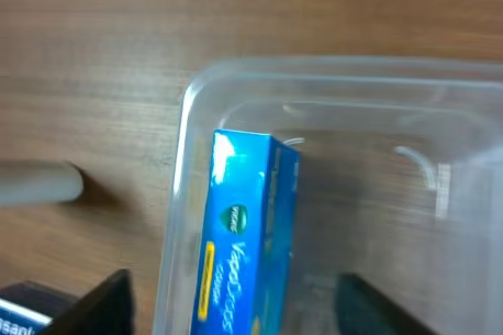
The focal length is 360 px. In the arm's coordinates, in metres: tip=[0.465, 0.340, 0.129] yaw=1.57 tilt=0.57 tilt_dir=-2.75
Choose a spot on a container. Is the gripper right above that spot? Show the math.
Container: at (440, 203)
Where the gripper would land: (290, 237)
Gap right in the image ≈ 0.084 m
Gap up in the image ≈ 0.018 m
Image right, in the arm's axes = (cos(yaw), sin(yaw)) = (cos(1.57), sin(1.57)) = (0.001, 1.000)
Image up, in the arm's axes = (-sin(yaw), cos(yaw)) = (-1.000, 0.001)
Move = gap right × image right + gap up × image up = 0.084 × (0.001, 1.000) + 0.018 × (-1.000, 0.001) = (-0.018, 0.084) m
New position = tip + move = (0.465, 0.340) + (-0.018, 0.084) = (0.447, 0.424) m
Length of the move = √((-0.018)² + 0.084²) = 0.086 m
Lined up (within 0.02 m)? 0.086 ≥ 0.02, so no
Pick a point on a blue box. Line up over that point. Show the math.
Blue box: at (248, 222)
Where the gripper would land: (290, 237)
Gap right in the image ≈ -0.011 m
Gap up in the image ≈ 0.013 m
Image right, in the arm's axes = (cos(yaw), sin(yaw)) = (cos(1.57), sin(1.57)) = (0.001, 1.000)
Image up, in the arm's axes = (-sin(yaw), cos(yaw)) = (-1.000, 0.001)
Move = gap right × image right + gap up × image up = -0.011 × (0.001, 1.000) + 0.013 × (-1.000, 0.001) = (-0.013, -0.011) m
New position = tip + move = (0.465, 0.340) + (-0.013, -0.011) = (0.452, 0.329) m
Length of the move = √((-0.013)² + (-0.011)²) = 0.017 m
Lined up before moving (within 0.02 m)? 0.017 < 0.02, so yes
